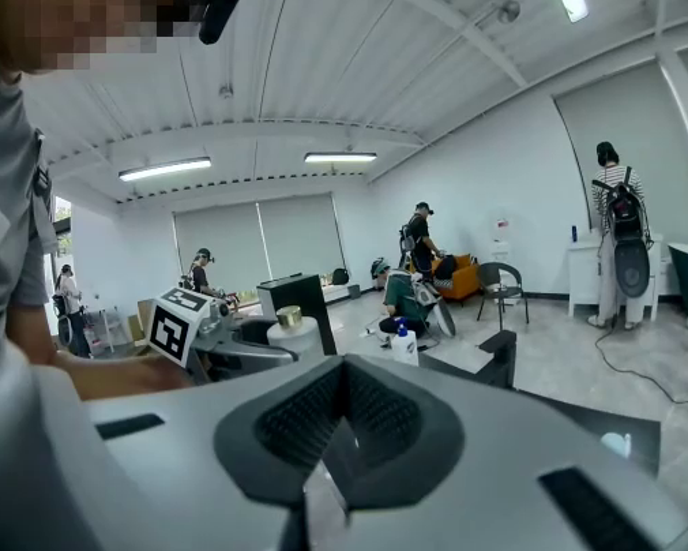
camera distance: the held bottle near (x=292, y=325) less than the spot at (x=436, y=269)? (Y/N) Y
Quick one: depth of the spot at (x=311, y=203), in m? Depth: 4.368 m.
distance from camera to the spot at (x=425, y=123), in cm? It's about 253.1 cm away.
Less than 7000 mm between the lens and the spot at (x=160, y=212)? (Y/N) Y
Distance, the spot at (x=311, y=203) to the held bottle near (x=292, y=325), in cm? 448.4 cm
